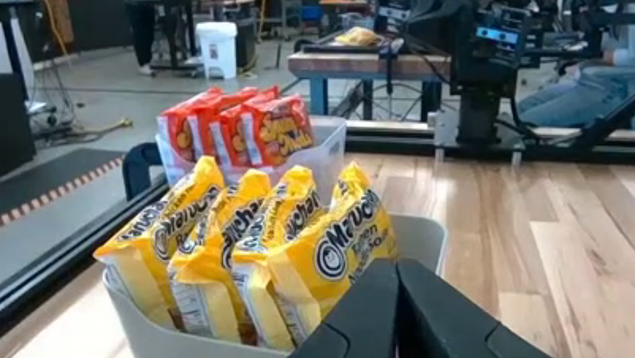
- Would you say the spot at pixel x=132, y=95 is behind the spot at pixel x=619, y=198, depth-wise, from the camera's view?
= yes
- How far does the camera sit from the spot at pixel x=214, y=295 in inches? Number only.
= 10.9
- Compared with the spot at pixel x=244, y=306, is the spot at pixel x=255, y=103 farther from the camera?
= yes
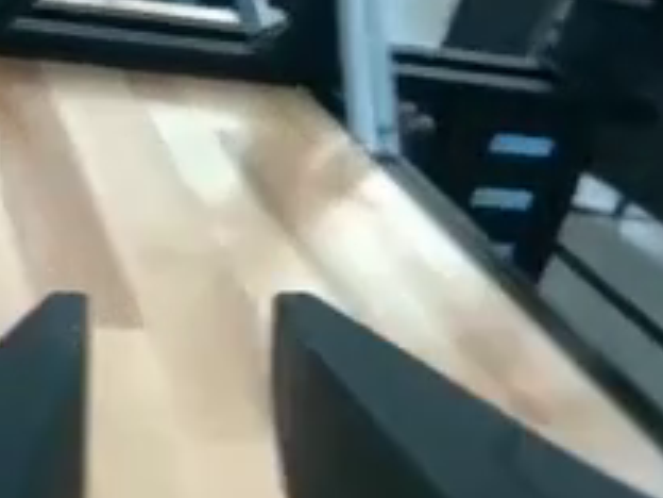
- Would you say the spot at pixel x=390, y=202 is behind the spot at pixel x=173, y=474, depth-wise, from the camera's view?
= yes
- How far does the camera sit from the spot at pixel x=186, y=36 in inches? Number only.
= 27.5
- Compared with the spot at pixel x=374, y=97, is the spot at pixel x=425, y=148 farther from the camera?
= yes
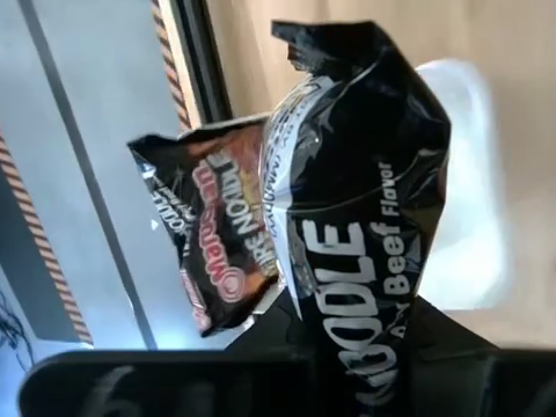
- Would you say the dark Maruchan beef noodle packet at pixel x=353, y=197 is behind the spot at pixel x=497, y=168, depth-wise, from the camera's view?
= no
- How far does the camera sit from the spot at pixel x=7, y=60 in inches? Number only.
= 67.8
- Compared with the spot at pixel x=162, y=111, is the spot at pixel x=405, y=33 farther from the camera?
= no
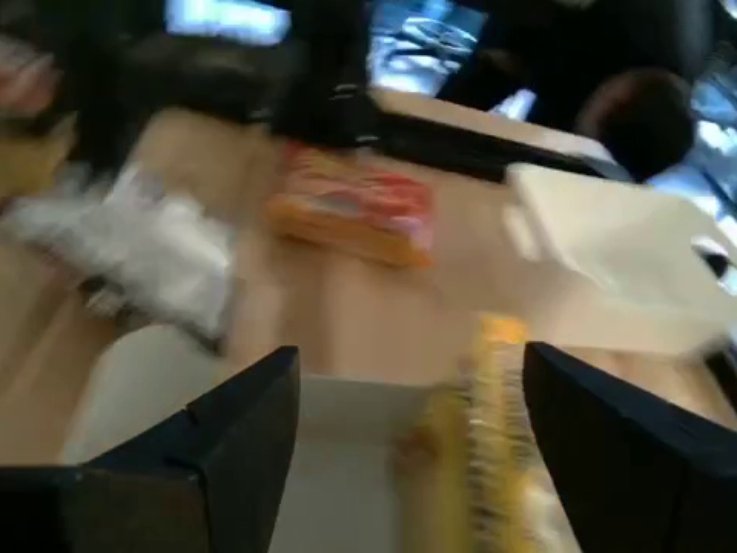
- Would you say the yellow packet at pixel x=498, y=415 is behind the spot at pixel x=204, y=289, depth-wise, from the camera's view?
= no
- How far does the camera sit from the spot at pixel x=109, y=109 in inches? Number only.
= 10.0
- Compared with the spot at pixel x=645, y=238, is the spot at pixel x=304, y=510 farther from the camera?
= no
